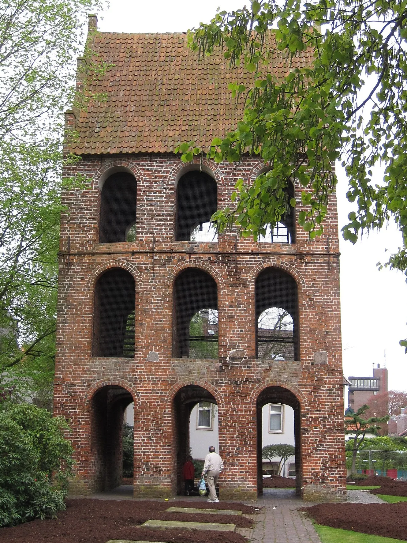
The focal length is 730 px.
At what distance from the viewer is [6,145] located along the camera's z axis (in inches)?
735

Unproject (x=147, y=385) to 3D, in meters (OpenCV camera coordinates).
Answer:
(-1.54, 3.11, 19.96)

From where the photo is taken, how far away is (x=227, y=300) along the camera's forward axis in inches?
802

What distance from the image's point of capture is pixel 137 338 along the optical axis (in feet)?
66.4

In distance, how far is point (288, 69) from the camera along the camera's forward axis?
2175cm

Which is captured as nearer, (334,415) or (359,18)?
(359,18)

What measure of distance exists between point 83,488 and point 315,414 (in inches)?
257

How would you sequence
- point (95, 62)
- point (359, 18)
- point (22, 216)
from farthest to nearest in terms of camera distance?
1. point (95, 62)
2. point (22, 216)
3. point (359, 18)

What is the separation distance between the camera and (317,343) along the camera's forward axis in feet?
65.6

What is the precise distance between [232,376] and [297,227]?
4660mm

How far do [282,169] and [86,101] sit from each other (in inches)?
693

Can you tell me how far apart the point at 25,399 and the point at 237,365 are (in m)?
14.6

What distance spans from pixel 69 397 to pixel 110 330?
3.44 m

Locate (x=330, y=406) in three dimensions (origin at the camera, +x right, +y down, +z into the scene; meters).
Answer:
(3.43, 3.66, 19.75)

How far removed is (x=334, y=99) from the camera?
600 centimetres

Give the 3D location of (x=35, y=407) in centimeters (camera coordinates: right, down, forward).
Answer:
(-361, 291, 1580)

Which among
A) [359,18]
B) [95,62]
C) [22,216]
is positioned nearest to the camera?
[359,18]

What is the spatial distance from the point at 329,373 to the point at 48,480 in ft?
25.9

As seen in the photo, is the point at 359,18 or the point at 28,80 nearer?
the point at 359,18

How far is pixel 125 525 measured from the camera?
13213 millimetres

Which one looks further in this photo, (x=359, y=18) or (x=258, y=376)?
(x=258, y=376)

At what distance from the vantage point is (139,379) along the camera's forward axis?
2004 centimetres

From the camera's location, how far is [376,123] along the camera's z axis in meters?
7.17
